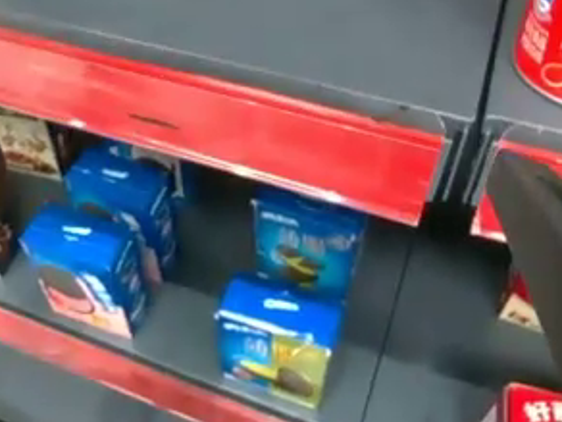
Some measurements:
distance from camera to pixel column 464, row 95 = 30.1 cm
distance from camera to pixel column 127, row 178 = 56.7 cm
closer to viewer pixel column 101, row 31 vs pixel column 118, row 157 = pixel column 101, row 31
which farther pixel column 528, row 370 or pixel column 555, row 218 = pixel column 528, row 370
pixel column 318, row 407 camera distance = 58.3 cm
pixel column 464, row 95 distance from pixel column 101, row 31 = 18.0 cm
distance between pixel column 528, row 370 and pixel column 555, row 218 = 55.8 cm
